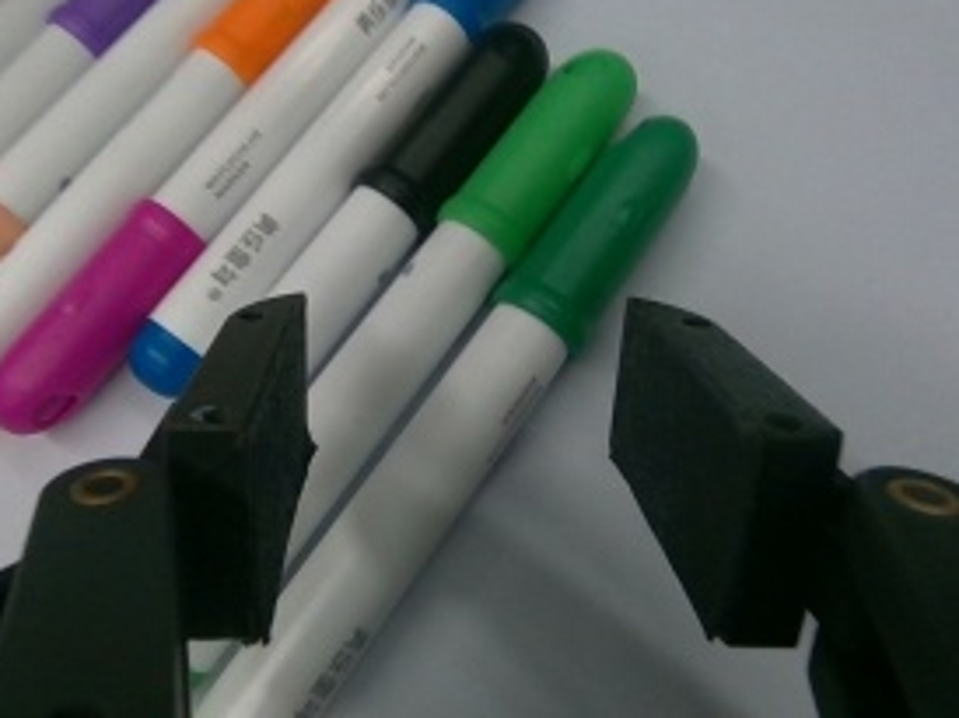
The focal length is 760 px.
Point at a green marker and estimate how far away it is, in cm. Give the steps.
Location: (498, 208)
Endpoints: (404, 270), (472, 321)
Apparent span = sqrt((472 - 404)**2 + (321 - 270)**2) = 85 px
Actual span ~ 1.4 cm
Depth = focal length * actual span / apparent span = 760 * 1.4 / 85 = 12.5 cm
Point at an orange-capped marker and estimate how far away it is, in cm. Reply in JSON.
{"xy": [250, 33], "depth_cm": 15.7}
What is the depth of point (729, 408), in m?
0.07
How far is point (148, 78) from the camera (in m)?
0.16
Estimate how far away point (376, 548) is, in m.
0.11
